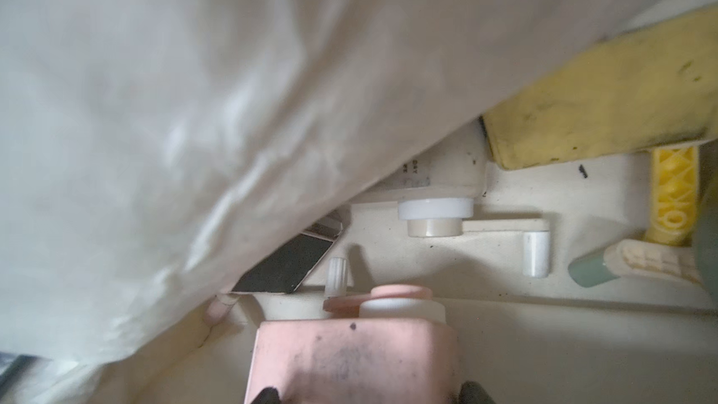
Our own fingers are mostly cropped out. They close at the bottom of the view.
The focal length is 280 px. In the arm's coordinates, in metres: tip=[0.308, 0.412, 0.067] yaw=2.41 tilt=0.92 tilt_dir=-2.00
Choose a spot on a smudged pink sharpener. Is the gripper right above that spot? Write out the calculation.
Smudged pink sharpener: at (354, 362)
Going straight down, the gripper lands at: (337, 394)
Gap right in the image ≈ 0.009 m
Gap up in the image ≈ 0.009 m
Image right, in the arm's axes = (cos(yaw), sin(yaw)) = (cos(2.41), sin(2.41)) = (-0.744, 0.668)
Image up, in the arm's axes = (-sin(yaw), cos(yaw)) = (-0.668, -0.744)
Move = gap right × image right + gap up × image up = 0.009 × (-0.744, 0.668) + 0.009 × (-0.668, -0.744) = (-0.013, -0.001) m
Goal = tip + move = (0.308, 0.412) + (-0.013, -0.001) = (0.295, 0.411) m
Length of the move = √((-0.013)² + (-0.001)²) = 0.013 m
Lined up (within 0.02 m)? 0.013 < 0.02, so yes
